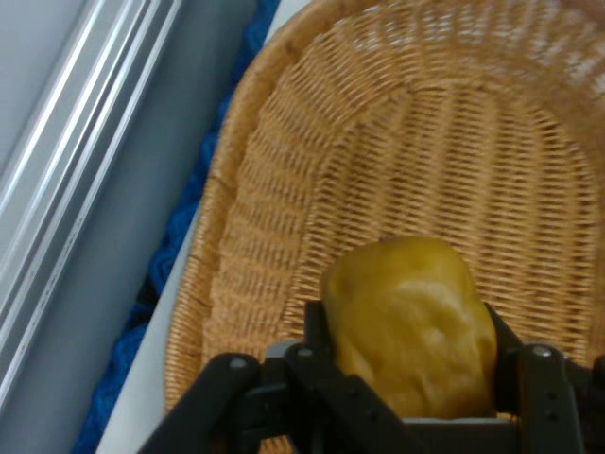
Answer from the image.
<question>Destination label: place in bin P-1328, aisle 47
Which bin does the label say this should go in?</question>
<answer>It should go in bin P-1328.</answer>
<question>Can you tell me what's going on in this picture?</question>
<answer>A black gripper is holding a shiny, dark yellow, rounded object over a woven basket, with some blue material and a silvery metal rail off to the left.</answer>
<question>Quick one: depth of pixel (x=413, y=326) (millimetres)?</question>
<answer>149 millimeters.</answer>
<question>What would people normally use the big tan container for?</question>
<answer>Holding or carrying things like food</answer>
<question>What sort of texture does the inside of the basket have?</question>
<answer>It has a woven, wicker-like texture with ridged rows.</answer>
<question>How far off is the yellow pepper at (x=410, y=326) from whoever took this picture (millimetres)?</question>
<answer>149 millimeters.</answer>
